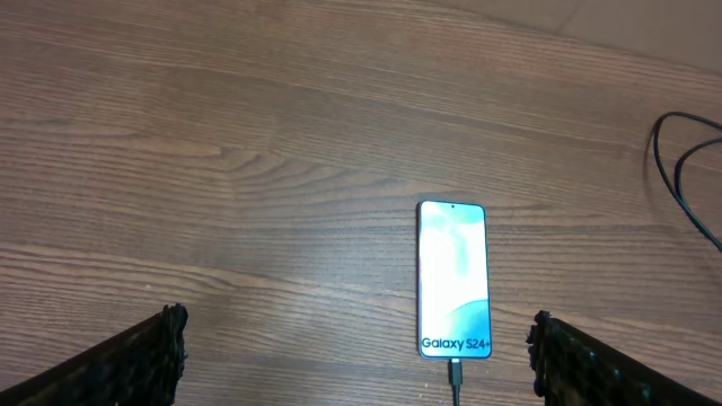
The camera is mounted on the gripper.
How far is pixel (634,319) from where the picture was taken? It's 40.6 cm away.
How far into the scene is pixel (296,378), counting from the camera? Roughly 33.0 cm from the viewpoint.
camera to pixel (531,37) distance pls About 49.5 cm from the camera.
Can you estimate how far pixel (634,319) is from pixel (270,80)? Just about 48.7 cm.
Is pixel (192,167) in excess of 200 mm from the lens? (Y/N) Y.
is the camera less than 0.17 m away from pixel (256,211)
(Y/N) N.
